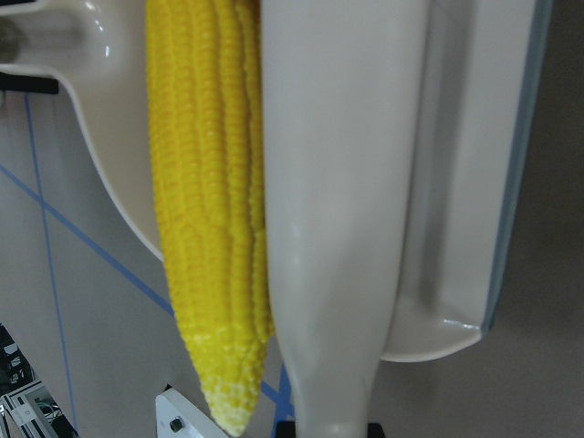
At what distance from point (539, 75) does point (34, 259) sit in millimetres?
645

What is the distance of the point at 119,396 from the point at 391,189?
1.616 feet

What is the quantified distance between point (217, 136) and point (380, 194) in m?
0.057

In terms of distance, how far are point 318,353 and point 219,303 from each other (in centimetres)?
3.5

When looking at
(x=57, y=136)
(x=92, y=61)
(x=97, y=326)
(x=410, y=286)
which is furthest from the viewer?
(x=97, y=326)

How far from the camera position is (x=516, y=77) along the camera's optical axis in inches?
5.42

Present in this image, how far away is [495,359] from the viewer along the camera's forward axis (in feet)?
0.564

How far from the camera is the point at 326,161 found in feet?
0.372

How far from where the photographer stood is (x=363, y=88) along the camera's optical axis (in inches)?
4.32

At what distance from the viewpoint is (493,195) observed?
0.151 m

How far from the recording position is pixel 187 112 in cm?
14.0

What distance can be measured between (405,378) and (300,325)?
109mm

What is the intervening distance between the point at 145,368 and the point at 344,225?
0.373 m

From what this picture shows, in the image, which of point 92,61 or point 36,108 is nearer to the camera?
point 92,61

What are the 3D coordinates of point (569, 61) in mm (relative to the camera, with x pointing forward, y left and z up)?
(129, -85, 48)

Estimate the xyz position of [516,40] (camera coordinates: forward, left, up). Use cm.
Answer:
(13.4, -7.1, 5.7)

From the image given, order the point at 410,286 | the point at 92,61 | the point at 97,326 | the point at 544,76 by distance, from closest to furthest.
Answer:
1. the point at 544,76
2. the point at 410,286
3. the point at 92,61
4. the point at 97,326

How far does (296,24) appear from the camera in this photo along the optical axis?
0.361 feet

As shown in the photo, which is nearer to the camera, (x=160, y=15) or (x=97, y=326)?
(x=160, y=15)

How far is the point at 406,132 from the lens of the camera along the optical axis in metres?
0.118

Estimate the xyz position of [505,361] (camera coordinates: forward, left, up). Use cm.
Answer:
(16.9, -8.5, -5.8)

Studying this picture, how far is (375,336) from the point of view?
0.408ft

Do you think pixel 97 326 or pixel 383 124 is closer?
pixel 383 124
